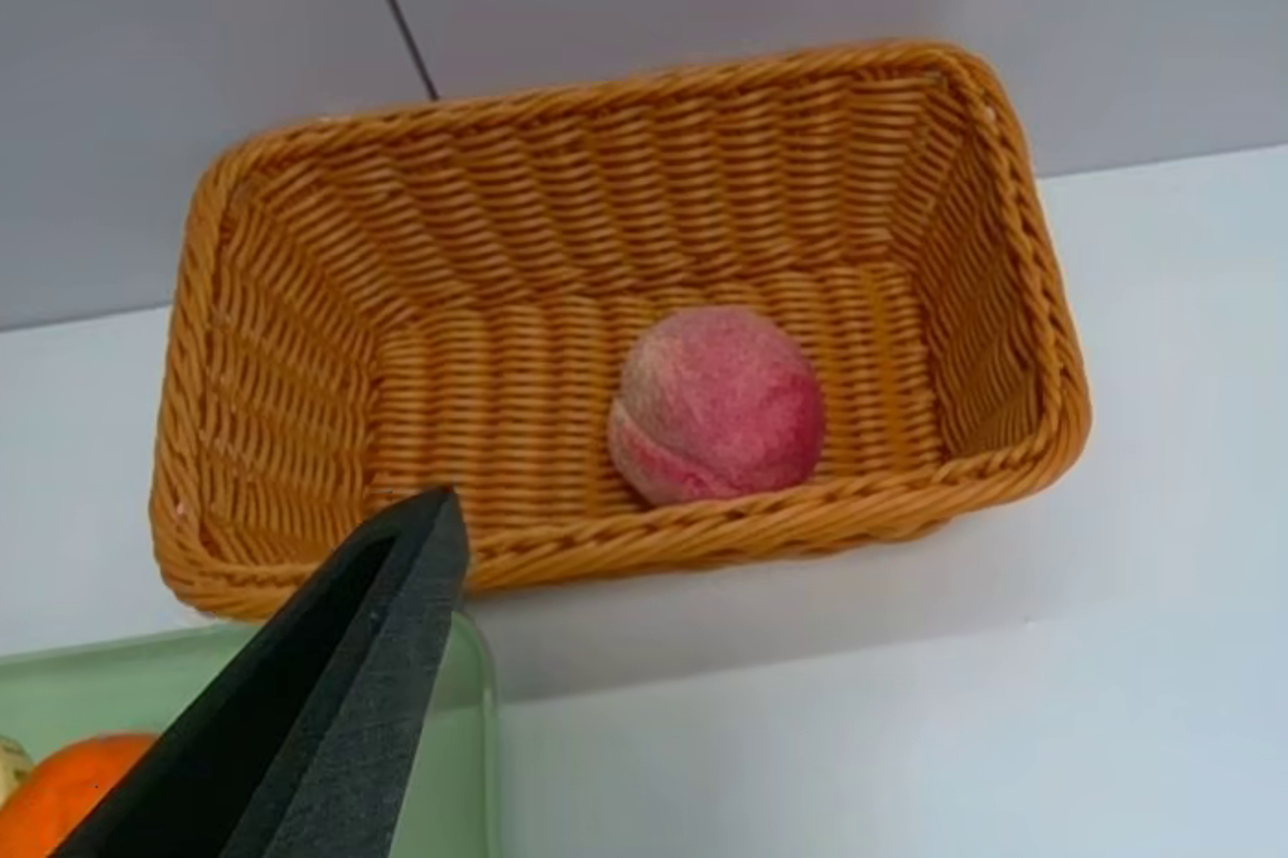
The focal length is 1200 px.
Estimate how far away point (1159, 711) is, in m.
0.42
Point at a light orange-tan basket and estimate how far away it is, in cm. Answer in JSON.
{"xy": [236, 367], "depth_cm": 41.1}
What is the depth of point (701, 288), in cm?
49.4
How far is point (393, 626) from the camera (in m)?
0.10
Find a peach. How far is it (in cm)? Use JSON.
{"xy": [719, 407], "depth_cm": 38.4}
